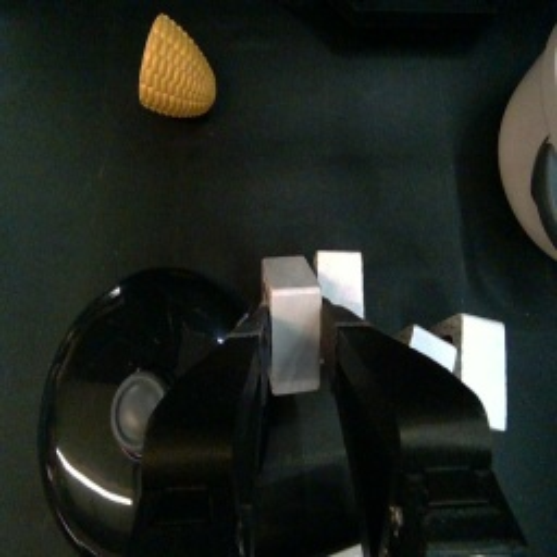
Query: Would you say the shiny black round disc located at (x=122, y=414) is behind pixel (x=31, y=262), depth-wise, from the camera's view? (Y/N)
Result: N
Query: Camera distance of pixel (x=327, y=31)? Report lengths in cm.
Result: Approximately 23.7 centimetres.
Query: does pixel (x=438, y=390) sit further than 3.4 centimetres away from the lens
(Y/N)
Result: Y
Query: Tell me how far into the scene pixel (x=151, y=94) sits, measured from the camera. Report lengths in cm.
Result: It's roughly 19.0 centimetres from the lens.
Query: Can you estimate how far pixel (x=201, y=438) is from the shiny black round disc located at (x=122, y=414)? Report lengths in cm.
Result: Straight line: 9.3 centimetres.
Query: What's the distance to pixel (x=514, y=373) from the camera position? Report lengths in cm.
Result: Close to 18.6 centimetres.
